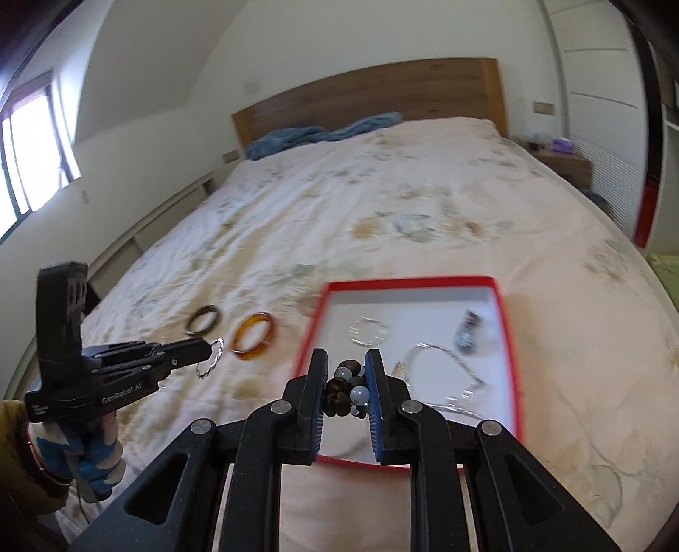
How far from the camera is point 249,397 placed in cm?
27.7

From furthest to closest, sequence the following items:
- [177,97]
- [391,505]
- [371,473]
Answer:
[177,97] > [371,473] > [391,505]

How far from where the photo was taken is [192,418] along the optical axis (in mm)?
266

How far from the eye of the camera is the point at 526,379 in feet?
0.65

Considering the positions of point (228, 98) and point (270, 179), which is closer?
point (270, 179)

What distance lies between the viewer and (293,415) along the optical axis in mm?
72

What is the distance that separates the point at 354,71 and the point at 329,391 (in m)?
1.80

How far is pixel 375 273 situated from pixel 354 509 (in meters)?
0.30

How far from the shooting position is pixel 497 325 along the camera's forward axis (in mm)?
247

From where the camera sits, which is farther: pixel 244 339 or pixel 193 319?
pixel 193 319

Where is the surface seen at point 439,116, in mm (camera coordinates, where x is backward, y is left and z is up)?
(-1284, -574, 1071)

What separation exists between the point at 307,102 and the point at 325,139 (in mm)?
434

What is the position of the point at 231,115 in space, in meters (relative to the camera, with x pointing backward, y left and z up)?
(-1.557, 0.885, 1.346)

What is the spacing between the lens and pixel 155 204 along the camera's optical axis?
1458 mm

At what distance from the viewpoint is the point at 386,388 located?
3.35 inches

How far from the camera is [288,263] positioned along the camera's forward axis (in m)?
0.48

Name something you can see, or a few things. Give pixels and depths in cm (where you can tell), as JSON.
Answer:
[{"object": "bangle", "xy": [212, 359]}, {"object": "box", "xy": [312, 331], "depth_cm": 28.7}]

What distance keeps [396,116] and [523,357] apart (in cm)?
142.9
